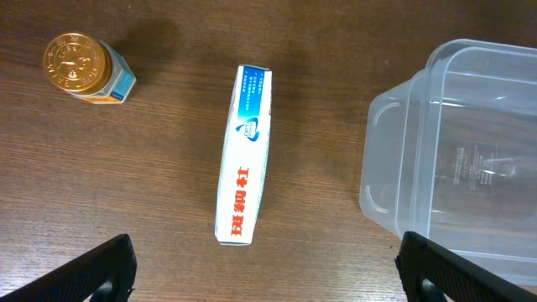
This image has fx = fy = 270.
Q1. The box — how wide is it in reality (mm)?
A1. 31

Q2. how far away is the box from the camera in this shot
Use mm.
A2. 187

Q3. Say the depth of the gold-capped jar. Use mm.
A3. 173

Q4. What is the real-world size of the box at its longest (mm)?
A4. 122

